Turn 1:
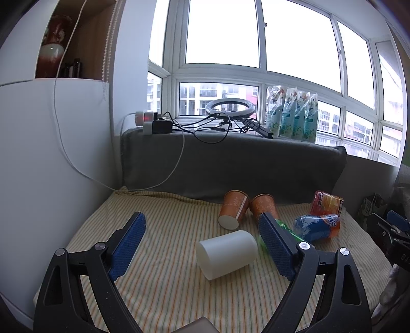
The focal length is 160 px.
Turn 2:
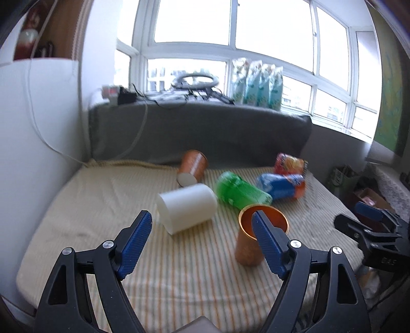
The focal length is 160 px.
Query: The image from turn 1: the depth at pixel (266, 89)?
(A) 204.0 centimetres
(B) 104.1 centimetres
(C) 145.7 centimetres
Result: (B)
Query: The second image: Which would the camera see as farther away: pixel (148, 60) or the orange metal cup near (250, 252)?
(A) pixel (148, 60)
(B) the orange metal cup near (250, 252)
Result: (A)
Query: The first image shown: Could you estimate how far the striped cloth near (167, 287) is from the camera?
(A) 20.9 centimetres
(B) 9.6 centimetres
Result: (A)
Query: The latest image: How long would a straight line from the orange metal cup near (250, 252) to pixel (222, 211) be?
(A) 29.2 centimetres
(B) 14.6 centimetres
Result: (B)
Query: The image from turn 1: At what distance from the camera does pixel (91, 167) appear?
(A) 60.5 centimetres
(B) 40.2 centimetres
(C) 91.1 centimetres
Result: (B)
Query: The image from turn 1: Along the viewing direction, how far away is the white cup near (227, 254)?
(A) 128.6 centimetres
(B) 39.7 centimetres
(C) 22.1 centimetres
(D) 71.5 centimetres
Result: (C)
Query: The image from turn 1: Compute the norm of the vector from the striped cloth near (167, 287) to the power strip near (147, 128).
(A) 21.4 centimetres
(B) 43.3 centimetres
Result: (B)
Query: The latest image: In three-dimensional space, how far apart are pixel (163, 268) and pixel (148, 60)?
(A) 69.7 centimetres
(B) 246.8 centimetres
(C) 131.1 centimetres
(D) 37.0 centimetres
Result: (C)
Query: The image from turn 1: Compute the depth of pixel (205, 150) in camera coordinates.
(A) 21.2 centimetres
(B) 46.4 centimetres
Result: (B)
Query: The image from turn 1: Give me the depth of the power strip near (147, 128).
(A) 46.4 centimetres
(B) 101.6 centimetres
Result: (A)
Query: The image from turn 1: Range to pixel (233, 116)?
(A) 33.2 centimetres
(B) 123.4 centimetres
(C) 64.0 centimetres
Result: (C)
